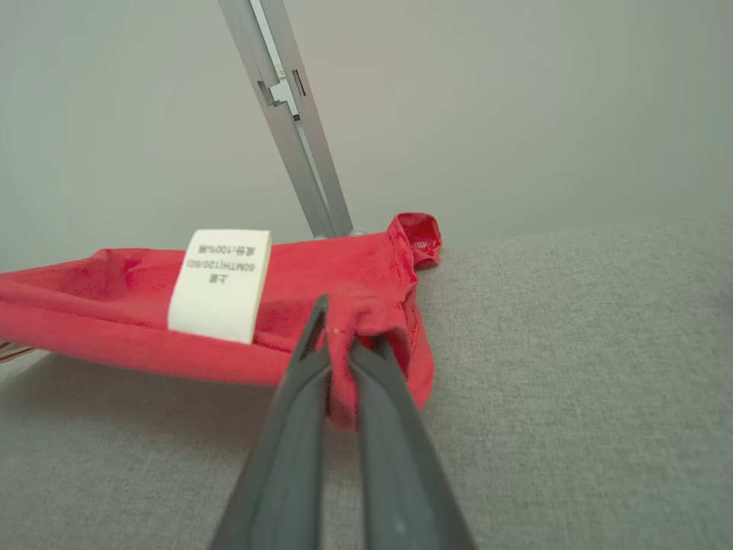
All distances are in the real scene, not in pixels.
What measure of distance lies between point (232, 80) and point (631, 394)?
0.582 metres

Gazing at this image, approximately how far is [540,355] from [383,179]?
1.438ft

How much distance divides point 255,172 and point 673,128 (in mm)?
592

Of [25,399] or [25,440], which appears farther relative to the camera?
[25,399]

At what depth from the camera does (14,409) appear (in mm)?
273

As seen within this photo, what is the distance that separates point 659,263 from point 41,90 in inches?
33.68

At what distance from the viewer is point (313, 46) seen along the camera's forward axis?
49.3 cm

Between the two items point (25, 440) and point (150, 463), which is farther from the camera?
point (25, 440)

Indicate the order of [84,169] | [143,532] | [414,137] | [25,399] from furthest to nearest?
1. [84,169]
2. [414,137]
3. [25,399]
4. [143,532]

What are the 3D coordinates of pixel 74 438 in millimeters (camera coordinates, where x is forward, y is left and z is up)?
(231, 196, -111)

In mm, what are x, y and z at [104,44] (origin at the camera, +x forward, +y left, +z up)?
(514, 392, 348)

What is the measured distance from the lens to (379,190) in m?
0.610

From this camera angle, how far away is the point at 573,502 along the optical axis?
0.151m

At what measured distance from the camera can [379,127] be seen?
550mm

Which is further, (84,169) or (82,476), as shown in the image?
(84,169)

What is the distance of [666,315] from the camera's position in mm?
214

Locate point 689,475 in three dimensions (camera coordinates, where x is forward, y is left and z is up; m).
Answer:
(0.150, -0.123, -0.077)

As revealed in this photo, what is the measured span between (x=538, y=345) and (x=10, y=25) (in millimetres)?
831

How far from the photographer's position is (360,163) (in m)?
0.586

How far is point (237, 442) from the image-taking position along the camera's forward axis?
202 mm

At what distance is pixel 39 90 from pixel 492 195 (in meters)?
0.770

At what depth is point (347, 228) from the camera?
66.1 cm

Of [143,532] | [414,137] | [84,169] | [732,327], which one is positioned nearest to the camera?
[143,532]
